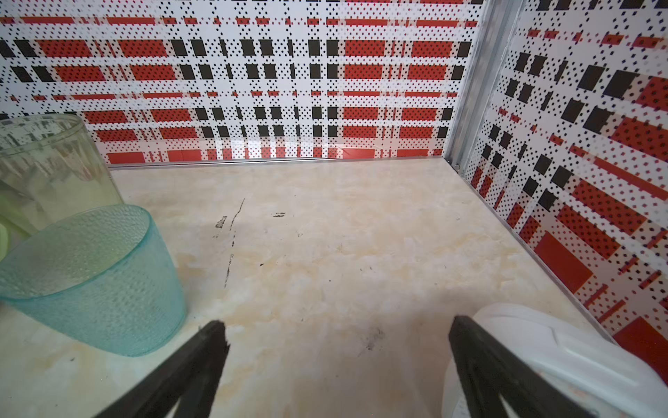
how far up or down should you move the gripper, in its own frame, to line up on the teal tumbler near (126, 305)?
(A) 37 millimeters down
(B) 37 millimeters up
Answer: A
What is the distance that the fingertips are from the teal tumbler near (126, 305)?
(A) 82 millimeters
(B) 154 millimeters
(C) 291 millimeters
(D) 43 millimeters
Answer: B
